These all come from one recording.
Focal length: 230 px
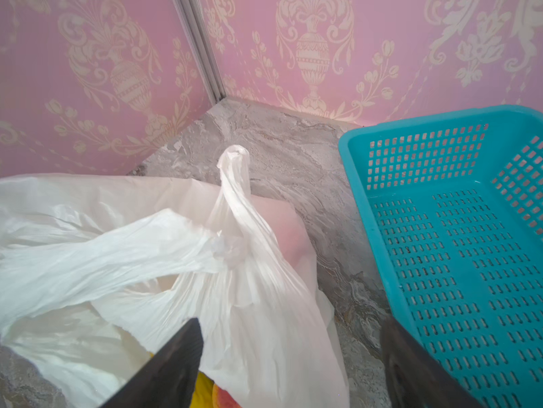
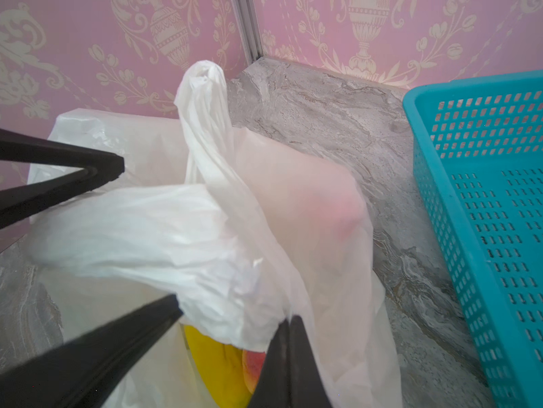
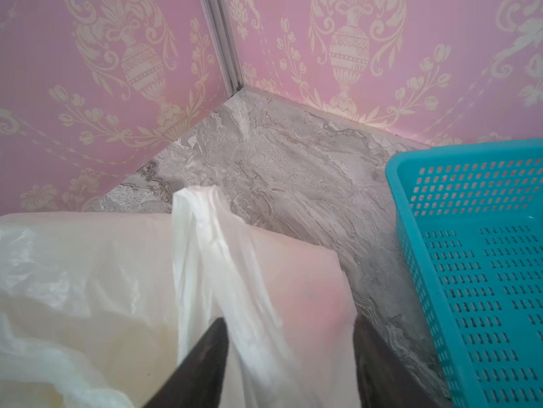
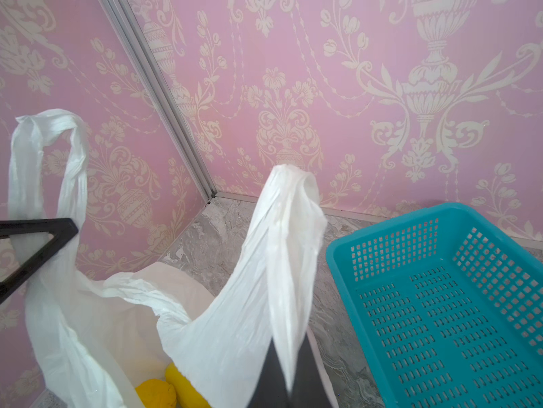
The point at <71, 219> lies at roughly 7 inches from the camera.
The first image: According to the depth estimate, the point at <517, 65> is 12 inches from the camera.
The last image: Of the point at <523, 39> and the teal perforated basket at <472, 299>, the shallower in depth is the point at <523, 39>.
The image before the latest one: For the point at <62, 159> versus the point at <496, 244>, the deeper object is the point at <62, 159>.
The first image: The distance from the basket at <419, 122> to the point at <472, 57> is 6 inches.
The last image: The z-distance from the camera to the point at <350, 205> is 23 inches.
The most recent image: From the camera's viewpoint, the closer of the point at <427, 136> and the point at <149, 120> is the point at <427, 136>.
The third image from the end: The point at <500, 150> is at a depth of 12 inches.
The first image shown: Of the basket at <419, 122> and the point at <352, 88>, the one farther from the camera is the point at <352, 88>.
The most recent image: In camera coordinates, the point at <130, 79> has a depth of 22 inches.
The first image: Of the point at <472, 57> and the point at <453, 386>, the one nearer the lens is the point at <453, 386>.
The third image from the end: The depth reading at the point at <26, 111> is 16 inches.
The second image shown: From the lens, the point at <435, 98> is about 10 inches away.
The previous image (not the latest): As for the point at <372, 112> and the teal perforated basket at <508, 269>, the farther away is the point at <372, 112>.
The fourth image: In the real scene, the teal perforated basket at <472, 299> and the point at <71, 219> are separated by 22 inches, point to point.
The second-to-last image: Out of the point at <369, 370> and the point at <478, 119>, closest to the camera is the point at <369, 370>.
